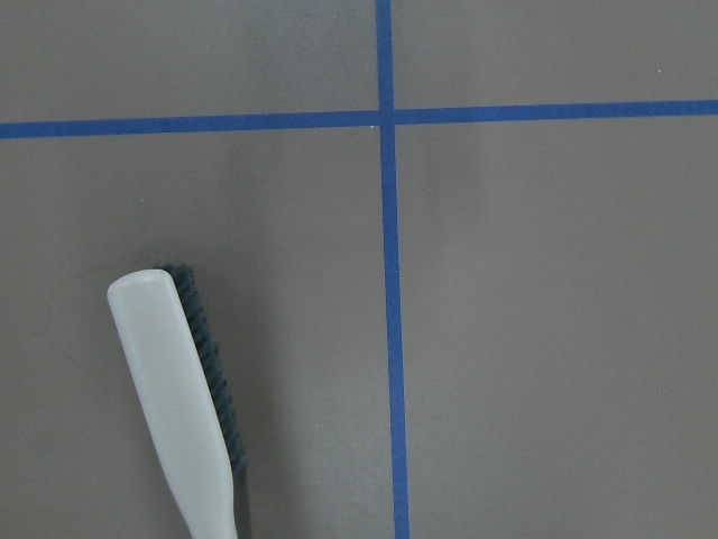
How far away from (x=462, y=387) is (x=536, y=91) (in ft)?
0.673

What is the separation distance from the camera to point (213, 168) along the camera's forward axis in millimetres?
343

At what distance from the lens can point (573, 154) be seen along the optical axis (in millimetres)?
349

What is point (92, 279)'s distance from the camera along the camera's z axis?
0.344 m

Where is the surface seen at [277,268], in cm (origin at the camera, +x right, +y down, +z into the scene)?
(-5.5, 0.1, 34.7)

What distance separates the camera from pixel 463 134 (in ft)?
1.138

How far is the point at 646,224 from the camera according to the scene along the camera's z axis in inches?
13.85

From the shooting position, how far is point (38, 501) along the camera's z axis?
13.69 inches

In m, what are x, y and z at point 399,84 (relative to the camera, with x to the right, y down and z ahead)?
(0.026, -0.121, 0.344)

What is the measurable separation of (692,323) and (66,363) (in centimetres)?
42.4

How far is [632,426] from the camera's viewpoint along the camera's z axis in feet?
1.168

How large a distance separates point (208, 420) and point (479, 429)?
7.05 inches

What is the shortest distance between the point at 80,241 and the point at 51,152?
62 millimetres

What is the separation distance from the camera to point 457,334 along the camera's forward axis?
351 millimetres

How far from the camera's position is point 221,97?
1.121 ft

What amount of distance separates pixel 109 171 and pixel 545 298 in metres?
0.303

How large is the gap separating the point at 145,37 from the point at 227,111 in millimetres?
71

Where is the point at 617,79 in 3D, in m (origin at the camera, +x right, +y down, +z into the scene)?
(0.173, -0.127, 0.348)
